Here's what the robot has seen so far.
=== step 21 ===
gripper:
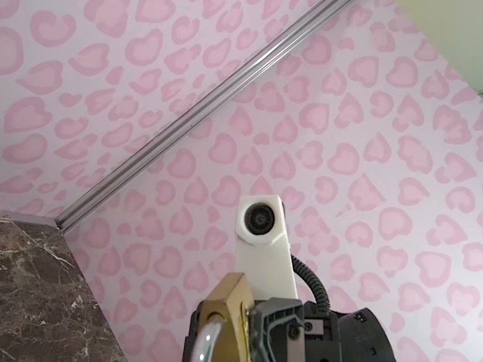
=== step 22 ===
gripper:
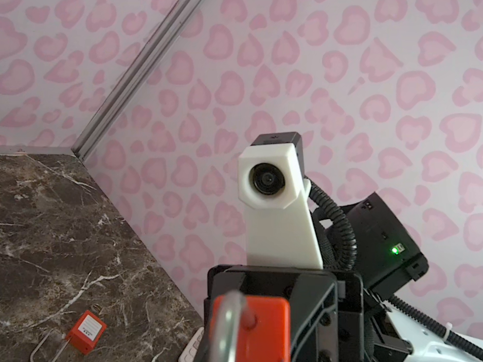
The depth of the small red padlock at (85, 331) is 491 millimetres.
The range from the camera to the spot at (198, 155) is 814 millimetres.
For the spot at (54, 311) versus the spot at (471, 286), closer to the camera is the spot at (54, 311).
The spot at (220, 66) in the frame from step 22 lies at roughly 783 millimetres from the camera.
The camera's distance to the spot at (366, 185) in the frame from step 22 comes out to 716 millimetres.
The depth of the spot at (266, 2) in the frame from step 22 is 746 millimetres.
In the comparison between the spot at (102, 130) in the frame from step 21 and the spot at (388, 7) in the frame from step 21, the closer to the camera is the spot at (102, 130) in the frame from step 21.
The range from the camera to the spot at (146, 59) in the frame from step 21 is 629 millimetres.
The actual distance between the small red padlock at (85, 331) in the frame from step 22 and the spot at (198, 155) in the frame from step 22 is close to 431 millimetres.
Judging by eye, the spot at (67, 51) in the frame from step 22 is 651 millimetres from the camera.
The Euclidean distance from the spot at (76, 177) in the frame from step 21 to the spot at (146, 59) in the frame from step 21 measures 302 millimetres.
